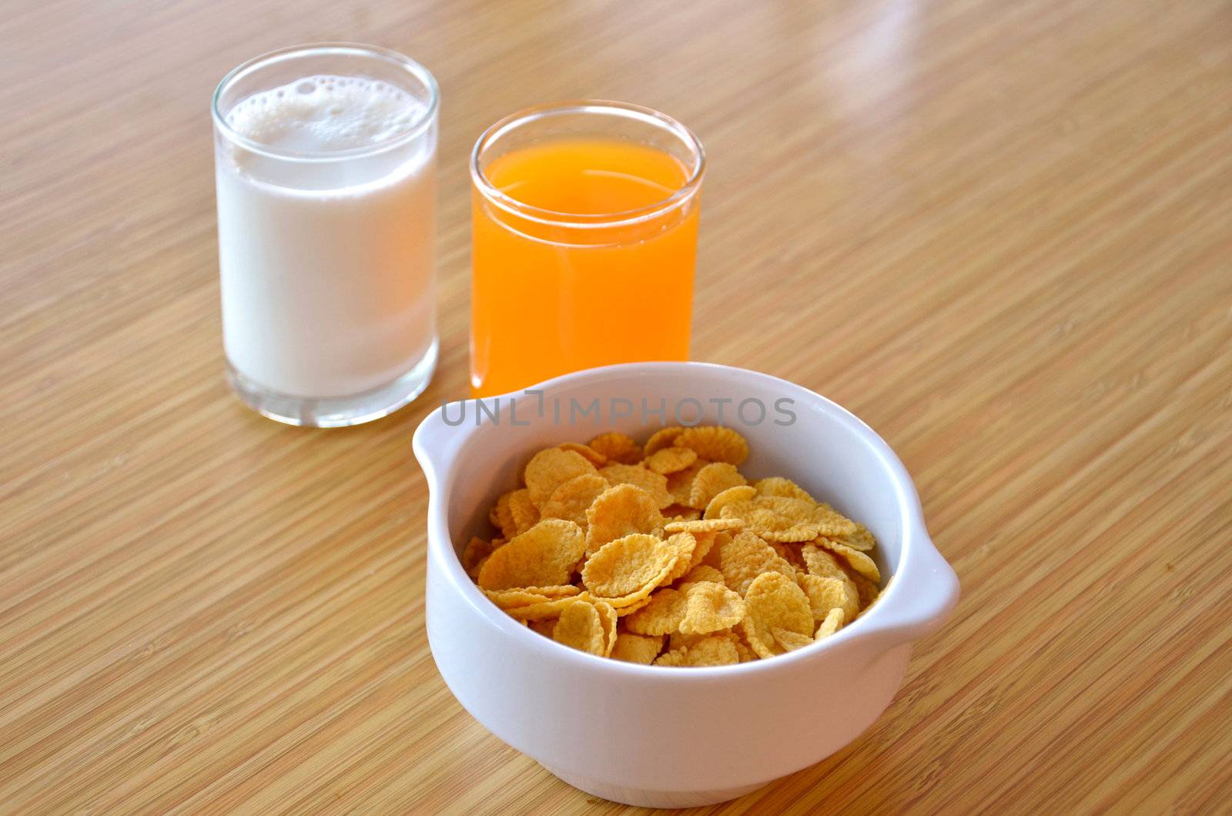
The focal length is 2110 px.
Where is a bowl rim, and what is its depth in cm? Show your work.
Location: (695, 672)
Edge pixels: (429, 535), (939, 553)
Size in pixels = √((939 - 429)² + (553 - 535)²) = 510 px
Real size ≈ 12.1 cm
Depth = focal length × real size / size in pixels = 2110 × 12.1 / 510 = 50.1 cm
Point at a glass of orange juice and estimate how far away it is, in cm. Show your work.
Location: (582, 242)
Edge pixels: (530, 385), (626, 106)
Size in pixels = √((626 - 530)² + (385 - 106)²) = 295 px
Real size ≈ 8.5 cm
Depth = focal length × real size / size in pixels = 2110 × 8.5 / 295 = 60.8 cm
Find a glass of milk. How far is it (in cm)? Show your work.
Location: (328, 232)
Edge pixels: (324, 43), (328, 424)
Size in pixels = √((328 - 324)² + (424 - 43)²) = 381 px
Real size ≈ 11.0 cm
Depth = focal length × real size / size in pixels = 2110 × 11.0 / 381 = 60.9 cm
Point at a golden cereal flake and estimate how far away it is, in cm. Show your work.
Location: (535, 557)
Edge pixels: (478, 582), (584, 536)
Size in pixels = √((584 - 478)² + (582 - 536)²) = 116 px
Real size ≈ 3.0 cm
Depth = focal length × real size / size in pixels = 2110 × 3.0 / 116 = 54.6 cm
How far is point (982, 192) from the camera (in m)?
0.744
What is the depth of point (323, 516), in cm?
60.7
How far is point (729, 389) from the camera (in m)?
0.571
